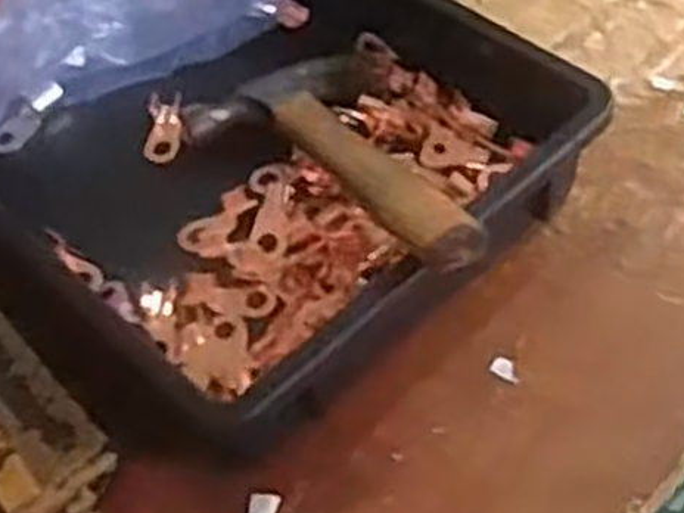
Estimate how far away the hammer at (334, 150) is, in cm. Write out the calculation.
Edges: (186, 108), (481, 255)
True size across the line of sight ~ 15.0 cm
Size in pixels = sqrt((481 - 186)**2 + (255 - 108)**2) = 330 px
Focal length ~ 1170 px
Depth = focal length * true size / size in pixels = 1170 * 15.0 / 330 = 53.2 cm
